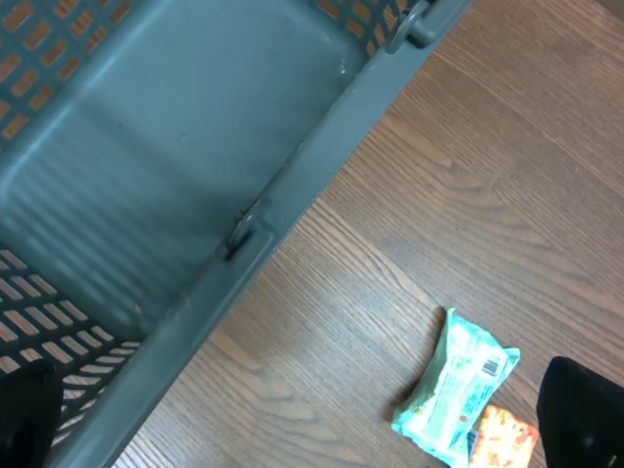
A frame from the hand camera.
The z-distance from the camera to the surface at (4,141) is 36.0 centimeters.
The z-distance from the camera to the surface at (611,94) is 47.0 centimeters.
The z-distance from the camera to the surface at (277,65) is 41.5 centimeters.
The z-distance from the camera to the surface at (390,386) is 41.0 centimeters.
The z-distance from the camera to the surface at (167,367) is 14.6 centimeters.
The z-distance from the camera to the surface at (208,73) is 40.8 centimeters.
